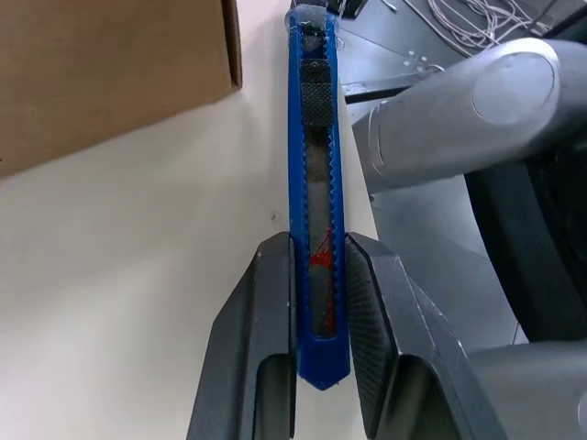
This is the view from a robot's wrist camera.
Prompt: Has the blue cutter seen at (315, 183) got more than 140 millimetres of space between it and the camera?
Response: no

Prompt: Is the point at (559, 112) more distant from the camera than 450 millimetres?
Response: no

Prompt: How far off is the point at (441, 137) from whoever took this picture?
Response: 297 millimetres

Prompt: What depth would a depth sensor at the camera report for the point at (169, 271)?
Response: 115 millimetres

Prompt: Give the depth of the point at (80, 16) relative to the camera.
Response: 76 millimetres

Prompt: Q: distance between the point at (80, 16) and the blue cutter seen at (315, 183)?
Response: 66 millimetres

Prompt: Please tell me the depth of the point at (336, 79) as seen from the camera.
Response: 114 millimetres

